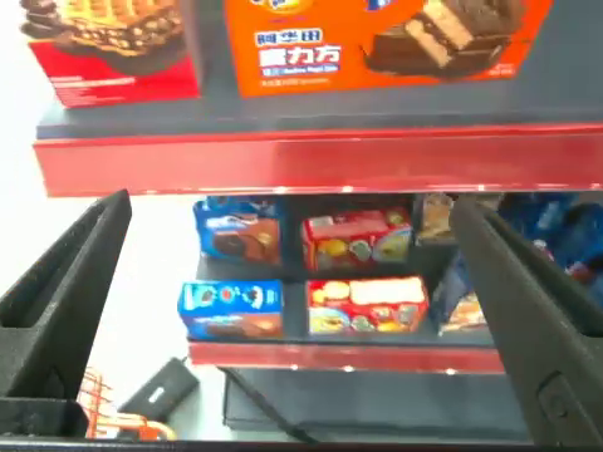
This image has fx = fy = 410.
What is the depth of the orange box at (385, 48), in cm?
24.1
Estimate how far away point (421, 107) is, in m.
0.248
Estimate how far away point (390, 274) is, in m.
0.636
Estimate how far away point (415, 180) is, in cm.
25.7
